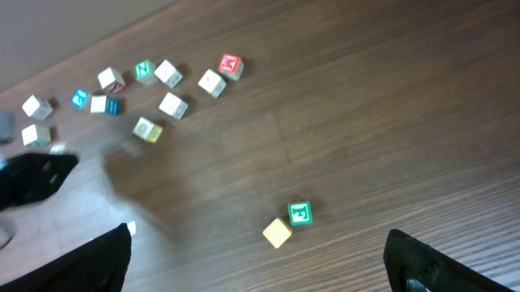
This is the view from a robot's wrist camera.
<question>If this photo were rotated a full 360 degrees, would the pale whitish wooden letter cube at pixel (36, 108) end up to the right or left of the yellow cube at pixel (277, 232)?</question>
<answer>Left.</answer>
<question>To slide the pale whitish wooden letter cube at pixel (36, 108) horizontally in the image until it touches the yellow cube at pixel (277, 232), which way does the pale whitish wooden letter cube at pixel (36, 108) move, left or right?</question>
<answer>Right.</answer>
